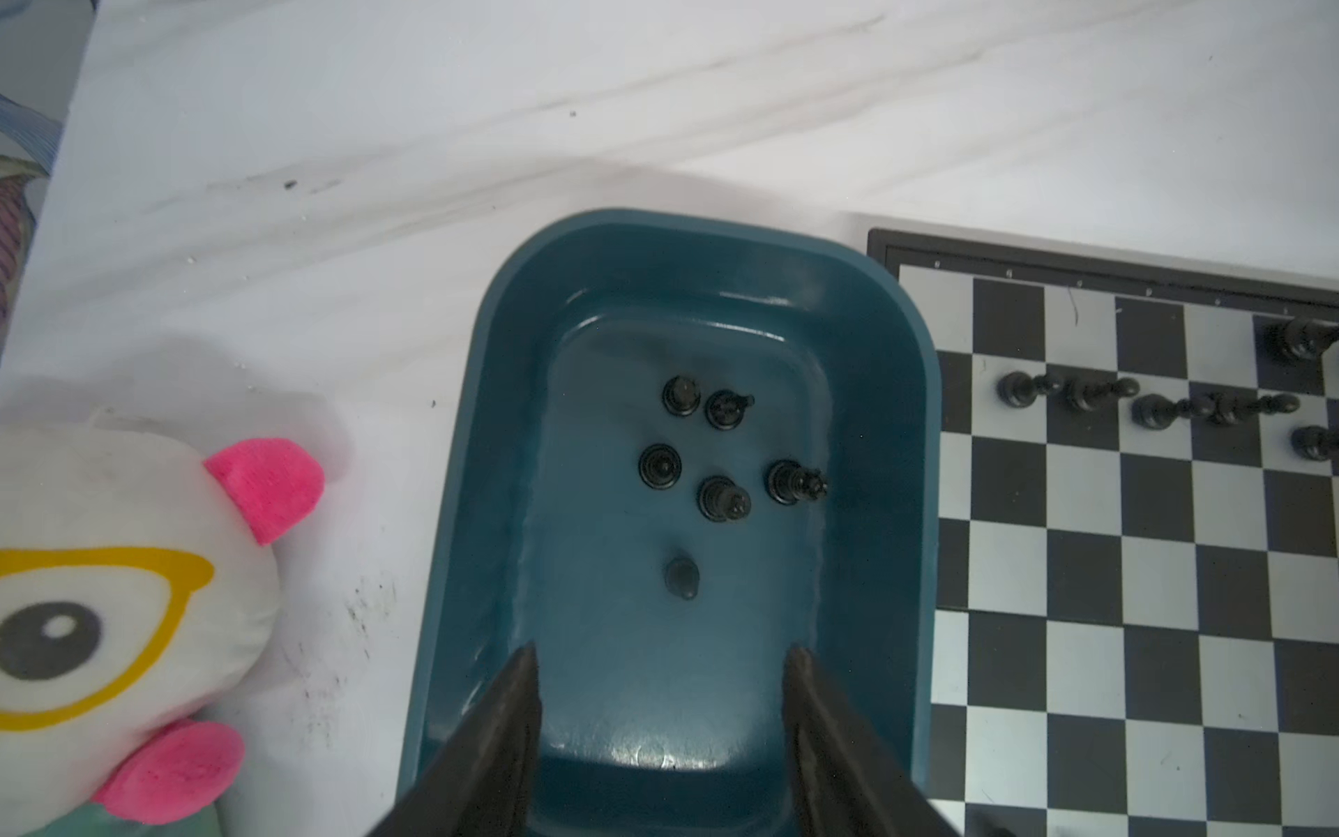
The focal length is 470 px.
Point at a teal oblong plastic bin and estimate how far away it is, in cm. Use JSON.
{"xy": [630, 300], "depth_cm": 21.7}
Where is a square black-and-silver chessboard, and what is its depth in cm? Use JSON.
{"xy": [1137, 695], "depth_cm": 20.4}
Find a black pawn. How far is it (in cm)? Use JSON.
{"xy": [1020, 388], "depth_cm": 20.7}
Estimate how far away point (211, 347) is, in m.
0.216
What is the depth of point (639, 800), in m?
0.202
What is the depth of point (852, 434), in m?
0.209
